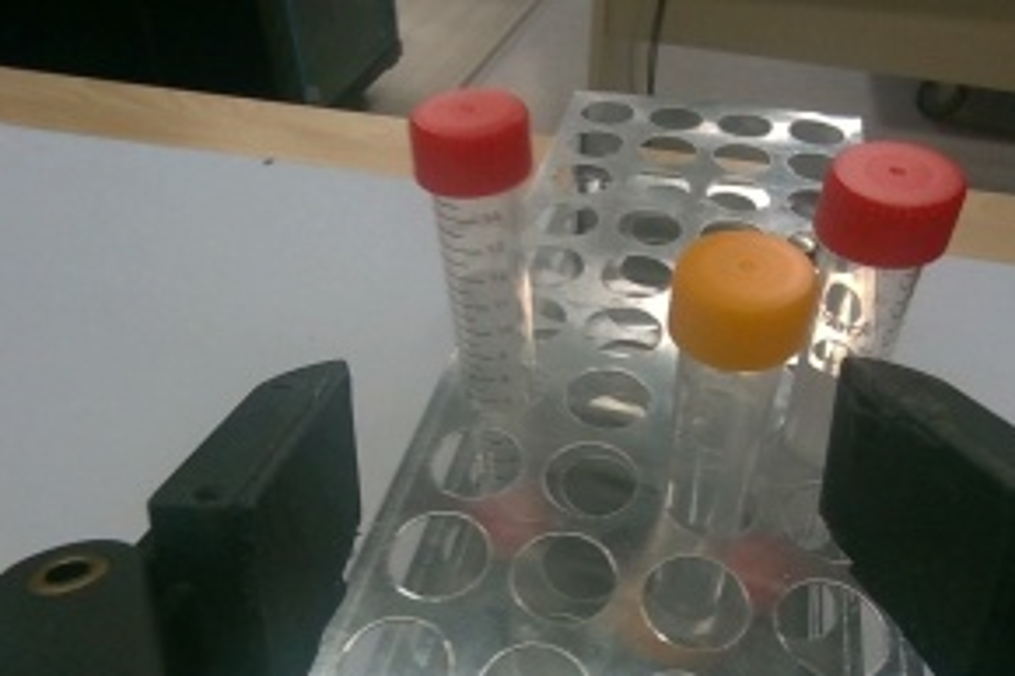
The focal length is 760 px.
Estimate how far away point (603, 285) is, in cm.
19.8
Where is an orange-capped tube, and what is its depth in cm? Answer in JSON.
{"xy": [743, 306], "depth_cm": 10.4}
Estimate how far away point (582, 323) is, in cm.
18.7
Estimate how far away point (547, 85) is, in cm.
205.3
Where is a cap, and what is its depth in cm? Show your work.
Location: (470, 124)
Edges: (411, 143), (530, 143)
Span in the image = 530 - 411 = 119 px
Real span ≈ 2.0 cm
Distance from the camera = focal length * real span / span in the image = 760 * 2.0 / 119 = 12.8 cm
